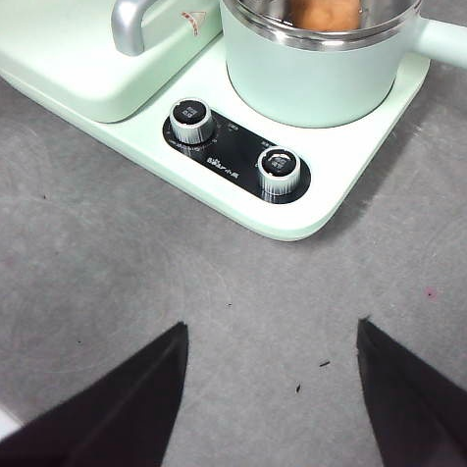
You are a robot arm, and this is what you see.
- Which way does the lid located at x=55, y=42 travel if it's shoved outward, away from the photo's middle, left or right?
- Left.
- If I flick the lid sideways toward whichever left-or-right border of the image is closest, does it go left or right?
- Left.
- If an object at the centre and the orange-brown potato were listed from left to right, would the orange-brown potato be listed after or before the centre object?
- After.
